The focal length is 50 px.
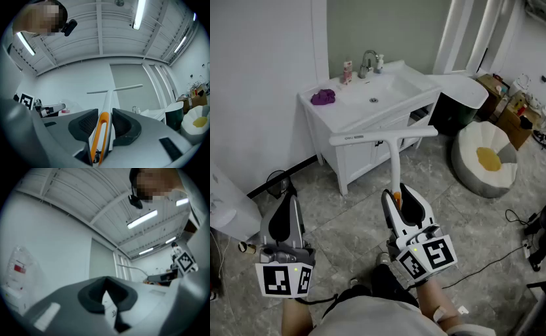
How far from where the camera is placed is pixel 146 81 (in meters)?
1.472

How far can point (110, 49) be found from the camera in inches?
58.32

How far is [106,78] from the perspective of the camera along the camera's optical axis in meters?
1.277

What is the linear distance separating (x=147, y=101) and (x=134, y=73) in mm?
1033

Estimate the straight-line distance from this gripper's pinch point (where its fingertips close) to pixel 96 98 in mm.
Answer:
996

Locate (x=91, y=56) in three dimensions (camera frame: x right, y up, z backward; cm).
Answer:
(-42.3, 88.6, -144.4)

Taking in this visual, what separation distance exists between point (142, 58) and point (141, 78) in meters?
1.086

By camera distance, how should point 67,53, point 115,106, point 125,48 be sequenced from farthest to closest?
1. point 125,48
2. point 67,53
3. point 115,106

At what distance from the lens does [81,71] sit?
1.375m

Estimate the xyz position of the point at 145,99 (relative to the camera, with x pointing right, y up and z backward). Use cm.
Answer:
(120.5, -46.7, -119.2)

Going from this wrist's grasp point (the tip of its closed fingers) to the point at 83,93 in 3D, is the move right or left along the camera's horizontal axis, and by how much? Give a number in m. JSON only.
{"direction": "left", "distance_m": 0.490}

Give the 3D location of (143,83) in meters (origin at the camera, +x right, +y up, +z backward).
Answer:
(1.308, 0.023, -1.430)

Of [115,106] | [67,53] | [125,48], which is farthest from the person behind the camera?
[125,48]

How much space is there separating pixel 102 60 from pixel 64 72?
1.375 meters

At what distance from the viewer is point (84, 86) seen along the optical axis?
1.171 m

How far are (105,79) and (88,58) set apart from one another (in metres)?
0.935

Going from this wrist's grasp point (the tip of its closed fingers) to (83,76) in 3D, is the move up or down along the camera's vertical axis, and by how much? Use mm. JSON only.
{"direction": "up", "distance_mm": 263}

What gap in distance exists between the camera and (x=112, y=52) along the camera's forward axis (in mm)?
1536

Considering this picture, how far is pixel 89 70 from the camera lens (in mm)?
1383

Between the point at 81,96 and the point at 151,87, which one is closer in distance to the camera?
the point at 81,96

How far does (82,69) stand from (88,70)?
0.195 meters

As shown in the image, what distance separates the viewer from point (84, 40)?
1.092 m

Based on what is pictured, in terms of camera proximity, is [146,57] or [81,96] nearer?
[81,96]

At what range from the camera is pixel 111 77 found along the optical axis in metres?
1.290

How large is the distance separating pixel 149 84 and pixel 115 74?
4.205 feet

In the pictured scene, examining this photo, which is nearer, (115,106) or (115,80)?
(115,106)

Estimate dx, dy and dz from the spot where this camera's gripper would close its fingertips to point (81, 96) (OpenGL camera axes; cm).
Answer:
(-55.5, -23.5, -95.4)
